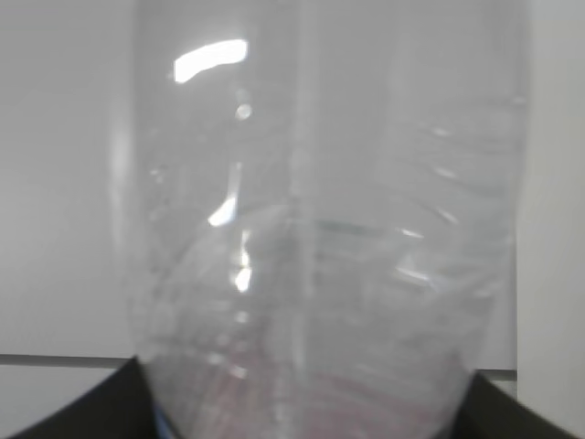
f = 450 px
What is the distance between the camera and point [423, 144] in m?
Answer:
0.356 m
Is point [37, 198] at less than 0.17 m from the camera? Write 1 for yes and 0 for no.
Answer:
0
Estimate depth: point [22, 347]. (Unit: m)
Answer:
0.345 m
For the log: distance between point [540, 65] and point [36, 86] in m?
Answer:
0.380 m
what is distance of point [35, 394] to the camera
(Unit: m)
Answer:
0.342 m
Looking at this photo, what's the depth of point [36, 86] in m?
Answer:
0.357 m
